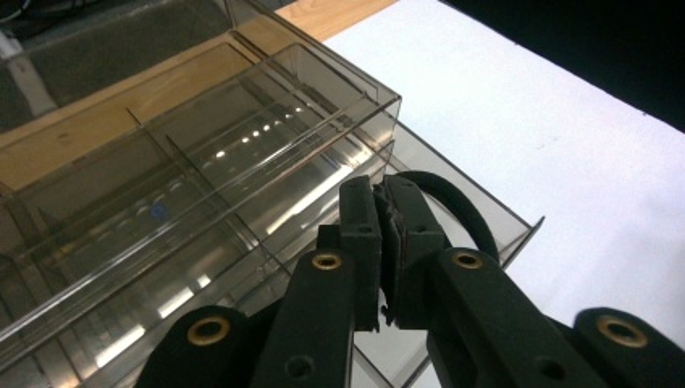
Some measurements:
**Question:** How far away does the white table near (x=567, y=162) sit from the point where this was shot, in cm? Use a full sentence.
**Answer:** The distance between the lens and the white table near (x=567, y=162) is 26.8 centimetres.

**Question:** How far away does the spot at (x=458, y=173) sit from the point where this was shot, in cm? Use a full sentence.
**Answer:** The distance between the lens and the spot at (x=458, y=173) is 25.5 centimetres.

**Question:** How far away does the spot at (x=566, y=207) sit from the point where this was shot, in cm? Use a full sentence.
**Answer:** The distance between the lens and the spot at (x=566, y=207) is 24.6 centimetres.

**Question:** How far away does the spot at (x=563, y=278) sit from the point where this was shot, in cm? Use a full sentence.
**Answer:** The distance between the lens and the spot at (x=563, y=278) is 21.7 centimetres.

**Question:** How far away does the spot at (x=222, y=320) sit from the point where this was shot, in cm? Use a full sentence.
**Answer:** The distance between the lens and the spot at (x=222, y=320) is 6.1 centimetres.

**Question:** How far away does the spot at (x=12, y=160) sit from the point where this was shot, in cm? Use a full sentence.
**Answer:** The distance between the lens and the spot at (x=12, y=160) is 17.0 centimetres.

